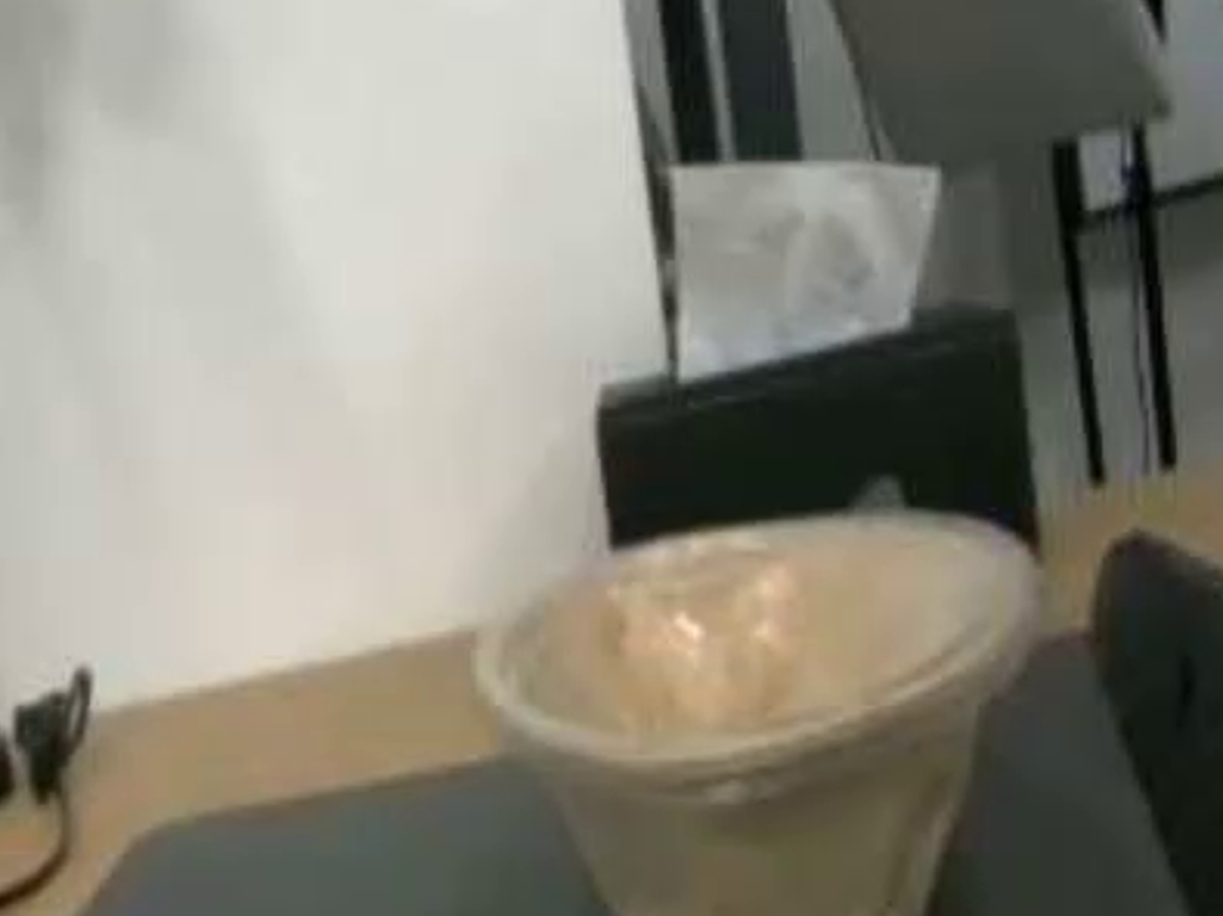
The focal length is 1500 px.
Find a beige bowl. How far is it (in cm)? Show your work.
Position in the image: (815, 741)
Endpoints: (578, 844), (1035, 629)
Size in the image = √((1035 − 578)² + (844 − 629)²) = 505 px
Actual size ≈ 11.4 cm
Distance = focal length × actual size / size in the image = 1500 × 11.4 / 505 = 33.9 cm
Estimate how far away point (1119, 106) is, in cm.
175.7
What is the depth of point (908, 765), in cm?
34.2
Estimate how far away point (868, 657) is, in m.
0.46
